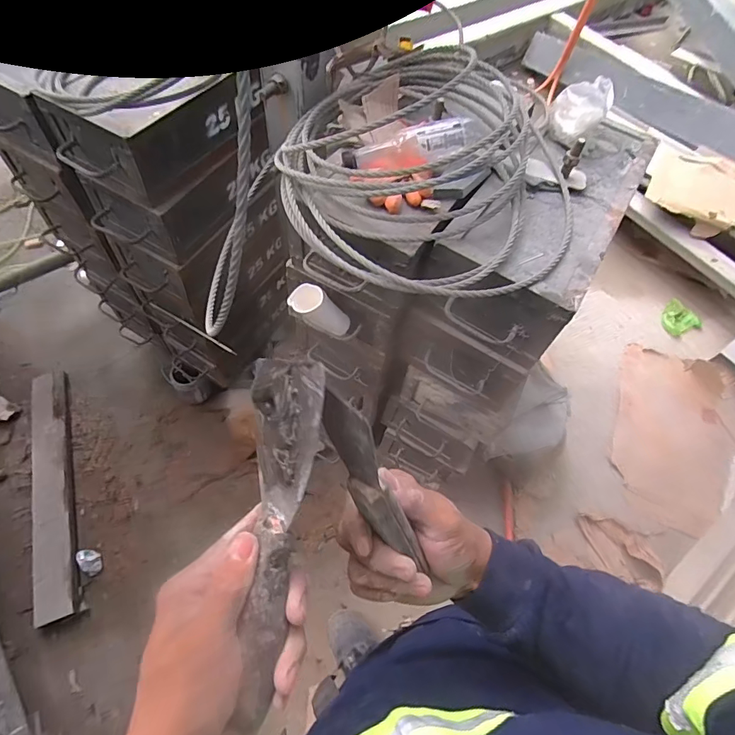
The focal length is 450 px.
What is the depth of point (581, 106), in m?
0.668
